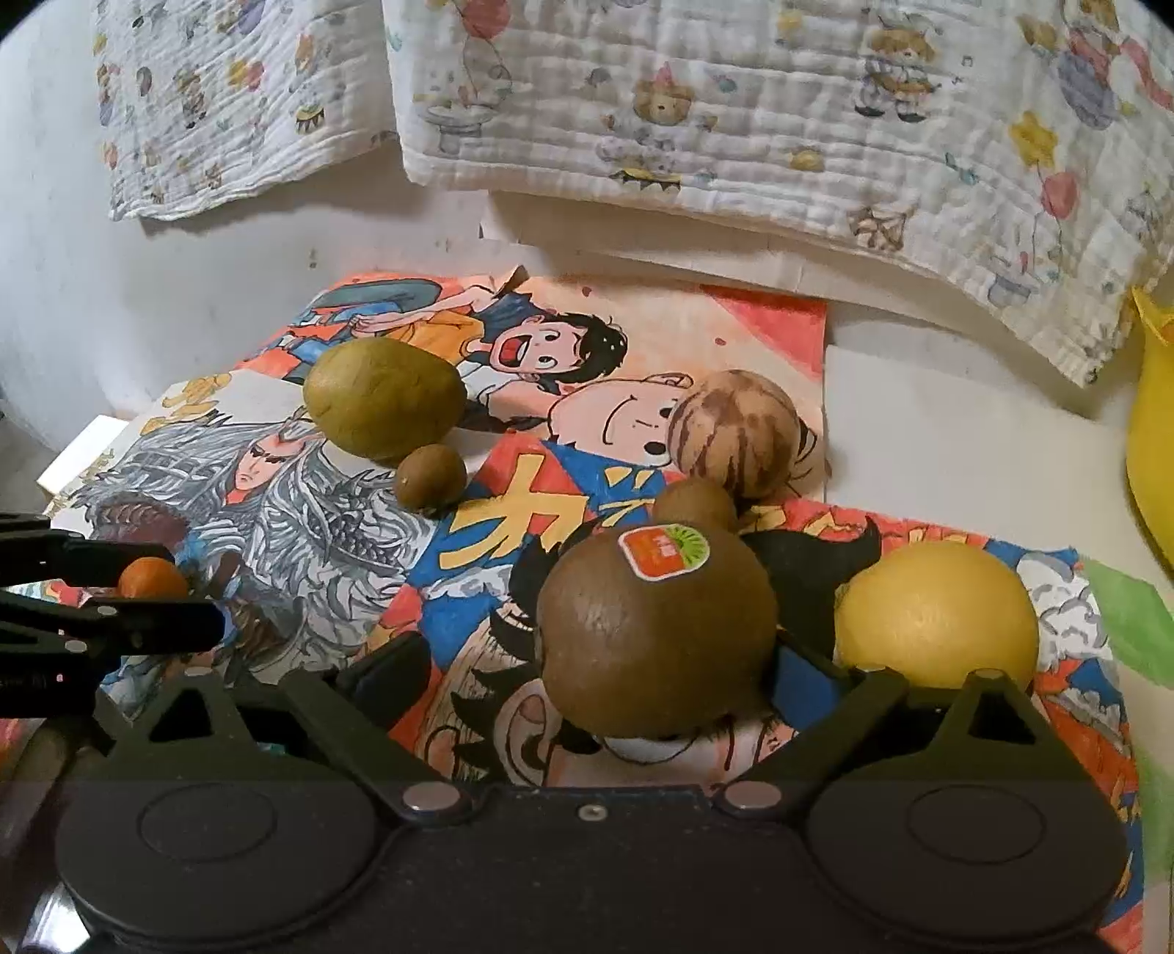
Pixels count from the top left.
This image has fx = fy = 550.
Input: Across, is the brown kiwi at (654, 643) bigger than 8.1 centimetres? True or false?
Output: False
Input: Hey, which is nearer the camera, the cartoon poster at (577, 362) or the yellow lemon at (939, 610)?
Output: The yellow lemon
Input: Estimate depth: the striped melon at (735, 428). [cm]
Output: 18.7 centimetres
